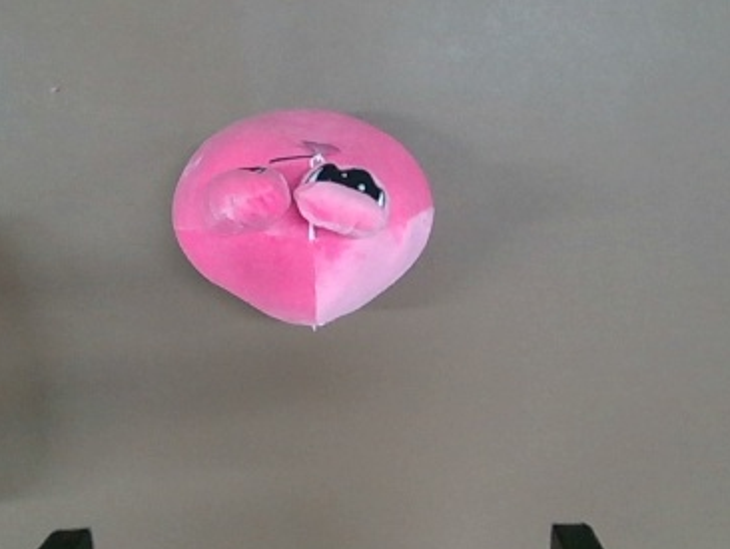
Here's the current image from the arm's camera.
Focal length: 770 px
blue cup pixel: Not in frame
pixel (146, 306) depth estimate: 0.660 meters
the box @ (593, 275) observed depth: Not in view
